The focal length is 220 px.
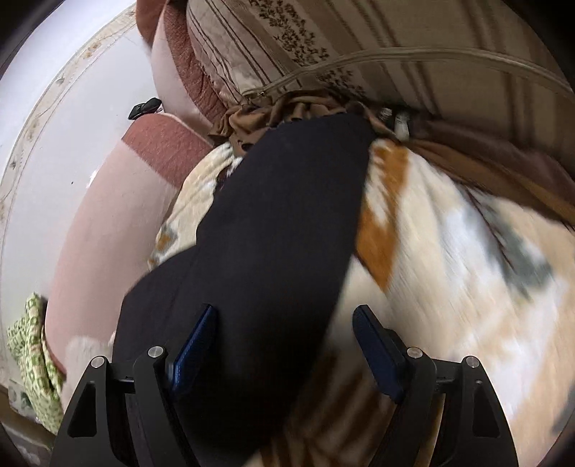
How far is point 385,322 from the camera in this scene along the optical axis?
10.2 centimetres

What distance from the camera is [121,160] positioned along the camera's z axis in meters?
0.32

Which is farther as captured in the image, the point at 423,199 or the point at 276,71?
the point at 276,71

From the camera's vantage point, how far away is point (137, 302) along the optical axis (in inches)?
6.20

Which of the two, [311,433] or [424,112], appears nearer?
[311,433]

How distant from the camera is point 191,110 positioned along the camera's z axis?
33.1 cm

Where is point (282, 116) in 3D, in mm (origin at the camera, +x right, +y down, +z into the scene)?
(-2, -145, 214)

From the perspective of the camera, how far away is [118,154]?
325 mm

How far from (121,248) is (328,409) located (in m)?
0.41

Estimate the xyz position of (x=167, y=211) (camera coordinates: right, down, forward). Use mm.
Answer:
(-209, -66, 354)

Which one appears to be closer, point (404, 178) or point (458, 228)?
point (458, 228)

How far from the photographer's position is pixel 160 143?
0.33 m

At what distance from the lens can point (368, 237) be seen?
131mm

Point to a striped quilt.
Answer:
[395,43]

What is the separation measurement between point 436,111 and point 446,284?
11.7 centimetres

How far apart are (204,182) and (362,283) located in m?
0.28

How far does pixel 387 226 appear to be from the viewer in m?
0.12

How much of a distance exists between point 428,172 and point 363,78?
9.2cm
